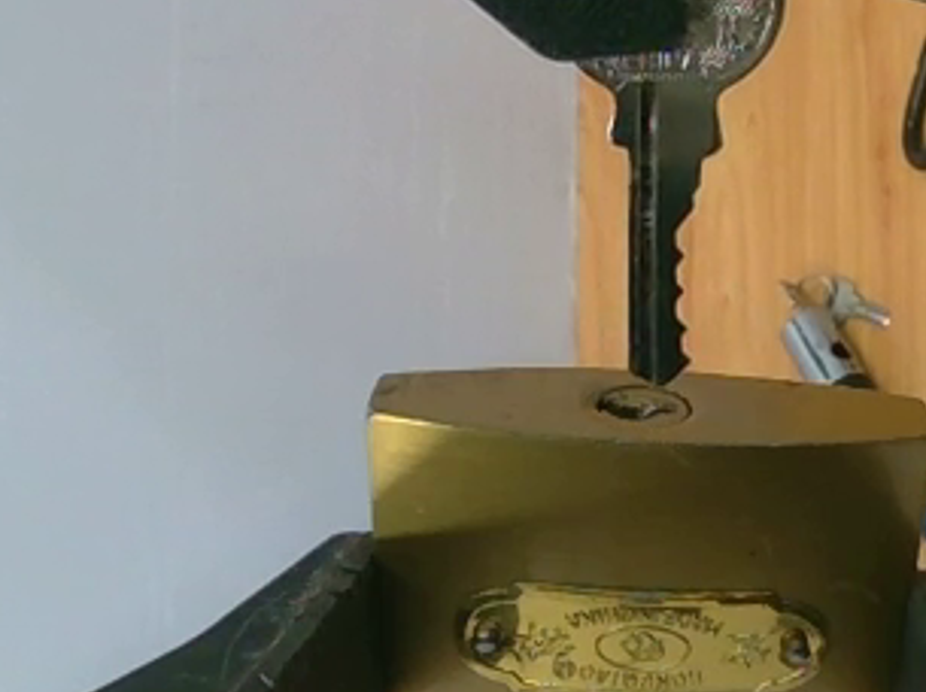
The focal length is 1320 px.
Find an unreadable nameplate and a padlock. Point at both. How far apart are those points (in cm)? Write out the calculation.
Unreadable nameplate: pixel (578, 644), depth ~ 13.4 cm
Padlock: pixel (651, 541), depth ~ 13.0 cm
Offset across the image ~ 1.3 cm
Depth offset = 13.4 - 13.0 = 0.4 cm
Total distance = sqrt(offset across the image**2 + depth offset**2) = sqrt(1.3**2 + 0.4**2) = 1.4 cm
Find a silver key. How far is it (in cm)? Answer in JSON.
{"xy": [669, 83], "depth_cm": 11.3}
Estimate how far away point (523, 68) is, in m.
0.77
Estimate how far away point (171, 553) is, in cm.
65.8
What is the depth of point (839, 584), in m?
0.13
